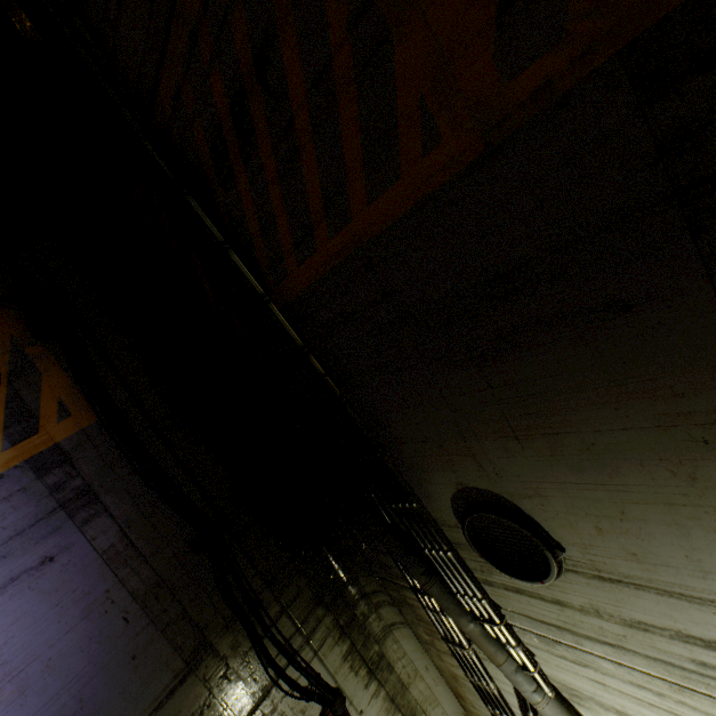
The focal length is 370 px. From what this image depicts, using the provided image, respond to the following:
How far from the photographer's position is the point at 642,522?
222cm

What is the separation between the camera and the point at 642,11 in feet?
4.19

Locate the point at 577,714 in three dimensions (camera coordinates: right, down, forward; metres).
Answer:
(2.27, 3.68, 3.74)

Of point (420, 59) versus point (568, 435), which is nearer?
point (420, 59)

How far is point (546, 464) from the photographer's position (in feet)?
8.10

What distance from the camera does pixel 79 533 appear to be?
3.84m

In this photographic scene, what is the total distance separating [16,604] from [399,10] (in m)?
5.51

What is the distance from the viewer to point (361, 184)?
7.66ft

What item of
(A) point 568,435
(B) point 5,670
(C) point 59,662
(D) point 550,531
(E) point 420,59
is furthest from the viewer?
(C) point 59,662

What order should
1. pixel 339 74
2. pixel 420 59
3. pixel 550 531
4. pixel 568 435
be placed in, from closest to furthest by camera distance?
pixel 420 59, pixel 339 74, pixel 568 435, pixel 550 531

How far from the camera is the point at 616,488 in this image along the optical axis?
222 cm

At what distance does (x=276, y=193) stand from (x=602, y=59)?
7.02 feet

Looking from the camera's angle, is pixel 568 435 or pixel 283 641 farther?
pixel 283 641

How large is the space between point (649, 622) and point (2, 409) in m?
5.92

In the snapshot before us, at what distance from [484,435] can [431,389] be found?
1.68 feet

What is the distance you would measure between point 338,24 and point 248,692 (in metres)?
6.44

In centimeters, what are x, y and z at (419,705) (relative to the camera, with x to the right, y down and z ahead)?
(98, 551, 577)

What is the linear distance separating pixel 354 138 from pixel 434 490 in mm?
2936

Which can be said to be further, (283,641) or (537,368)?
(283,641)

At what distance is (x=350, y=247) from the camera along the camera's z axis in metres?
2.64

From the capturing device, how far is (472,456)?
289cm

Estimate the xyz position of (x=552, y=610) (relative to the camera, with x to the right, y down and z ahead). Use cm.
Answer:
(171, 221, 318)

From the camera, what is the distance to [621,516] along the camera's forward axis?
2.29 meters
